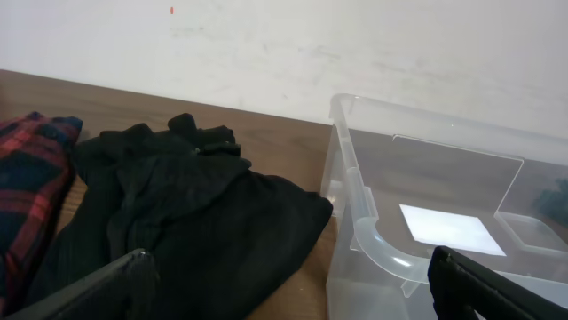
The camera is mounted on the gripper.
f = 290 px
Operator: Tell me if the plaid shirt at pixel (38, 138) is further right than the fingers.
A: No B: Yes
Robot: A
Operator: Could you work out how far sideways the hand needs to shift to line up with the container at pixel (438, 179)?
A: left 22.7 centimeters B: right 22.7 centimeters
Robot: B
Operator: would 32 centimeters of forward travel leave the gripper short of the plaid shirt at pixel (38, 138)
A: Yes B: No
Robot: B
